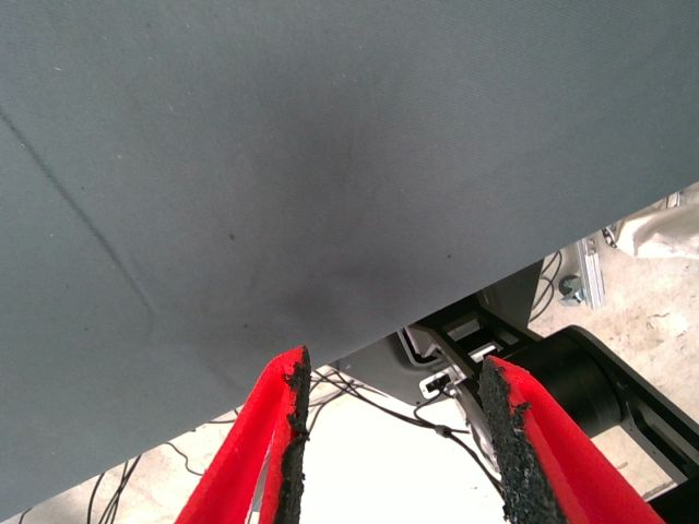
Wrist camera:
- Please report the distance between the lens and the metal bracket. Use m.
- I'd say 1.236 m.
